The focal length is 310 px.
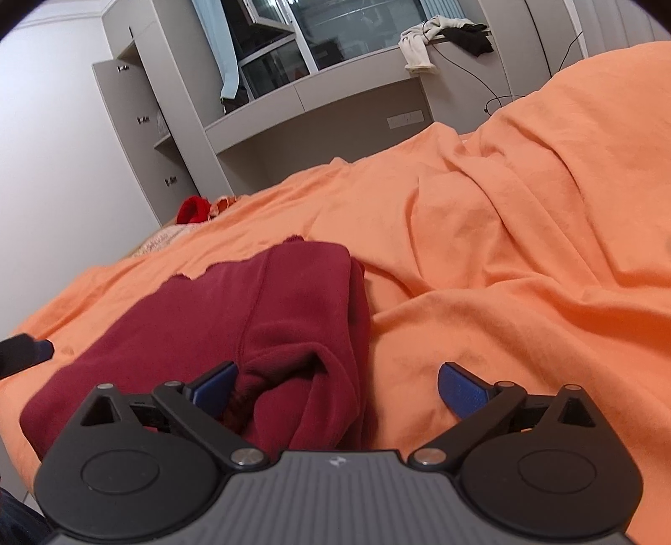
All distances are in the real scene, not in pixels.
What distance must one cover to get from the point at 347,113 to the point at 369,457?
2359 millimetres

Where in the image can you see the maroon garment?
(235, 318)

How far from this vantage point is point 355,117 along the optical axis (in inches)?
78.96

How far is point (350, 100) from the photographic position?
1.932 m

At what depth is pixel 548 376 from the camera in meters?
0.135

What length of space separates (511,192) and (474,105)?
1.562 metres

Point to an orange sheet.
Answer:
[524, 234]

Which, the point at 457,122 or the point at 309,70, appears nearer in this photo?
the point at 457,122

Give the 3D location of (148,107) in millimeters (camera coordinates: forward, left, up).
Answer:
(1834, 1566, 1512)

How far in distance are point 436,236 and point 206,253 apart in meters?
0.403

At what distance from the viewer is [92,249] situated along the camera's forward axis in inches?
59.63

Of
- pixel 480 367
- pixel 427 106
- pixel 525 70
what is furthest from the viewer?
pixel 427 106

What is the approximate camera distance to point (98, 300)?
63.9cm

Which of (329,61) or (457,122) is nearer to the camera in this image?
(457,122)

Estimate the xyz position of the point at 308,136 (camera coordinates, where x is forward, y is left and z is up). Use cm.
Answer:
(216.0, 24.6, 120.1)

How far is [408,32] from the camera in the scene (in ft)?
4.263

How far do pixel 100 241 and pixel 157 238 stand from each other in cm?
96.9

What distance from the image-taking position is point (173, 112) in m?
1.709

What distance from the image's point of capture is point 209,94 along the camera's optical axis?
5.892 ft
